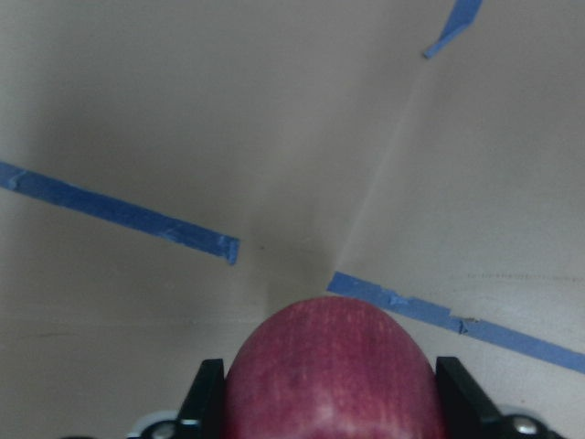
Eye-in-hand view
* **range to the surface at <391, 240>:** 184 millimetres.
* **the surface at <282, 176> distance to camera:** 172 millimetres.
* **the surface at <115, 91> camera depth:** 158 millimetres.
* **the surface at <160, 23> / the surface at <115, 91> distance:** 30 millimetres.
